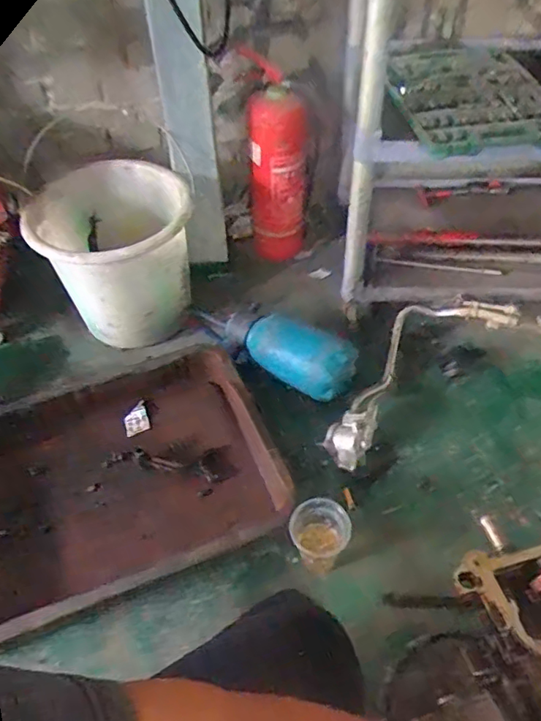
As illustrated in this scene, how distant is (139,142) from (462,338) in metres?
0.78

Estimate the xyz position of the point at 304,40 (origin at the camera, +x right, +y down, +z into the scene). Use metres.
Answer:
(0.074, -0.699, 1.212)

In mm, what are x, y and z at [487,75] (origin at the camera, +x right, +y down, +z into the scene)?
(419, -550, 1072)

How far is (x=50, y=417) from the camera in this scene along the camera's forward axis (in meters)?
0.99

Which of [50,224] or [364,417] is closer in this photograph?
[364,417]

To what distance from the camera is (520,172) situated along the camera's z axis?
4.487ft

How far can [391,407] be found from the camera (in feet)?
3.49

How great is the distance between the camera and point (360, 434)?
39.70 inches

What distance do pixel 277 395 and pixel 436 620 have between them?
0.46 metres

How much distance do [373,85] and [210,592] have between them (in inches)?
35.14

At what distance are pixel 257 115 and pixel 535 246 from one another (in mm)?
675

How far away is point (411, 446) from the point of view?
1.03 metres

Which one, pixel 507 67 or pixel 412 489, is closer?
pixel 412 489

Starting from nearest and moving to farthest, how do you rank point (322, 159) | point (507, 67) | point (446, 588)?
point (446, 588)
point (507, 67)
point (322, 159)

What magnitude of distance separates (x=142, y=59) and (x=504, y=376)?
897 millimetres

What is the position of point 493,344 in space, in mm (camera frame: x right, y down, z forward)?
(466, -34, 1161)

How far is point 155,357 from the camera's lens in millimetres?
1174

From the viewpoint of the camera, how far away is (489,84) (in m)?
1.08

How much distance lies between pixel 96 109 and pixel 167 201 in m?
0.21

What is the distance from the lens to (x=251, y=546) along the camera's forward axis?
2.969 feet

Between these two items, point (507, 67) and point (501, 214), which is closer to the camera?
point (507, 67)

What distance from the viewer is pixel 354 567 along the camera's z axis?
2.992 feet

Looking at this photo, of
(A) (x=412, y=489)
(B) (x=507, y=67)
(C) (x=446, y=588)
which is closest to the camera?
(C) (x=446, y=588)
